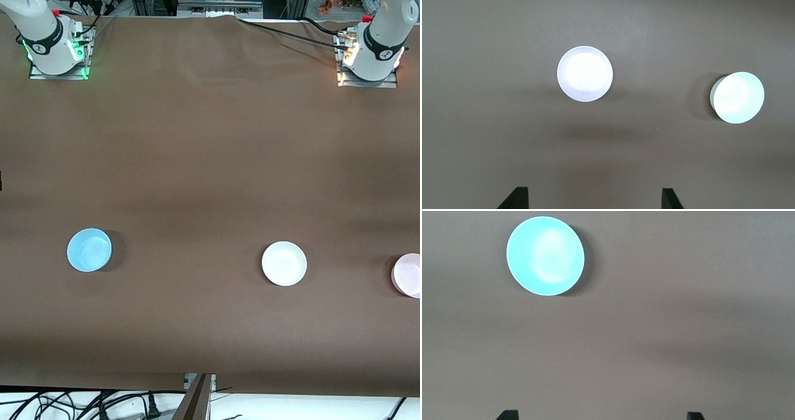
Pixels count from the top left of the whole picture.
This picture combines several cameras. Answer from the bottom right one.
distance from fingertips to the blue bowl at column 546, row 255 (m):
0.363
